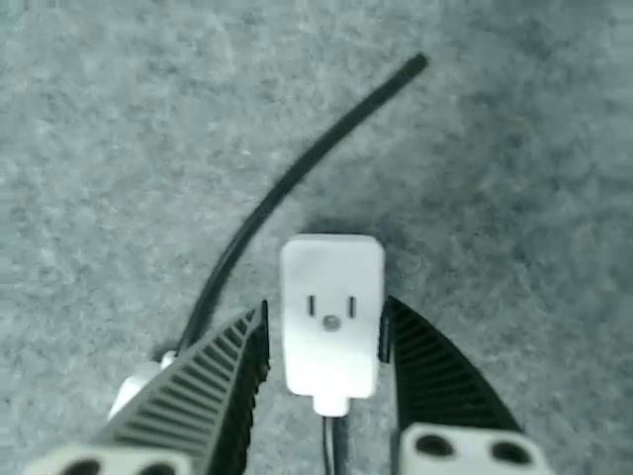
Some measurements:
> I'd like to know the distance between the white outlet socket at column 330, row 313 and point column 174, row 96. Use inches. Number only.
3.5
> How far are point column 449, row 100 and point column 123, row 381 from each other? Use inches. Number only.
5.9
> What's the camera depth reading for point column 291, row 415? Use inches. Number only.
6.2
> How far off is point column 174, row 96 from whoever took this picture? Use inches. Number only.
5.9
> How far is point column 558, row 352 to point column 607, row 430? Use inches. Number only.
1.3
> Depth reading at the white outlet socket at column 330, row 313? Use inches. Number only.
5.2
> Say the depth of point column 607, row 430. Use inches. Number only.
5.9
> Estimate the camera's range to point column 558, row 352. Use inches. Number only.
5.8
